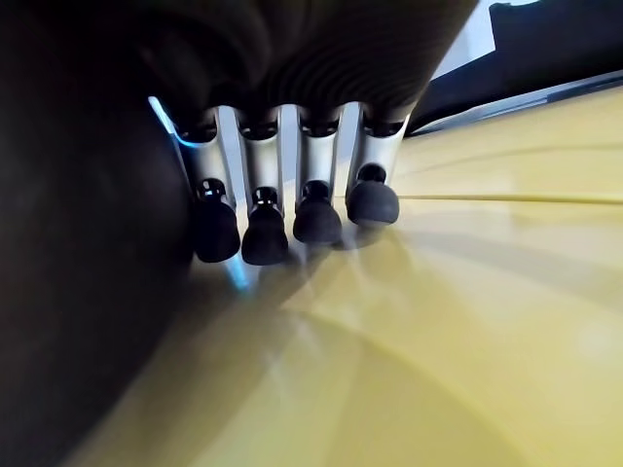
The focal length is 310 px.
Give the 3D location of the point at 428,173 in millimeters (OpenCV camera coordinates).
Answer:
(73, -41, 170)

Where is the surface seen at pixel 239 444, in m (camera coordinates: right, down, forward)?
(-0.011, 0.039, 0.061)

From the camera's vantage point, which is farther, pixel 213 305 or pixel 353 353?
pixel 213 305

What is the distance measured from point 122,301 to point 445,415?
0.080 metres

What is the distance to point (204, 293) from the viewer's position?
0.441 feet

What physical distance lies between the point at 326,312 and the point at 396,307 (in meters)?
0.023

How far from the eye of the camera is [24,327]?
0.201ft

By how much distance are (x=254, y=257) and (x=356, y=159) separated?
1.81 inches

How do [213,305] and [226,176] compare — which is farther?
[213,305]

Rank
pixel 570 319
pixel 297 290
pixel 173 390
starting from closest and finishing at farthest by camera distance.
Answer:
pixel 570 319
pixel 173 390
pixel 297 290

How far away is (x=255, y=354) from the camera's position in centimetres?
8.4

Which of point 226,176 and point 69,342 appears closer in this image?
point 69,342

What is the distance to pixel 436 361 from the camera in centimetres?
6.1

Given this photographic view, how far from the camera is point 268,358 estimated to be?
81mm

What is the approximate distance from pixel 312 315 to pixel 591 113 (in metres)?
0.226

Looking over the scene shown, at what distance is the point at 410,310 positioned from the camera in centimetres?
6.8

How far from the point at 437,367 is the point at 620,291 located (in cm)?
4.1

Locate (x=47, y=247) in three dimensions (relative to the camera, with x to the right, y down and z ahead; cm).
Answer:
(-5.1, 0.0, 6.3)

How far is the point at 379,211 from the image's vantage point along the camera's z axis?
0.098 meters

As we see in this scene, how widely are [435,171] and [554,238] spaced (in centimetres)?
10.7

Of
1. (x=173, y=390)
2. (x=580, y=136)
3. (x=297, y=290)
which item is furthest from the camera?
(x=580, y=136)

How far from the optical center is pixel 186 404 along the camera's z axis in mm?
76

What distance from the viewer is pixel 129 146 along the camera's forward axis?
0.064 meters
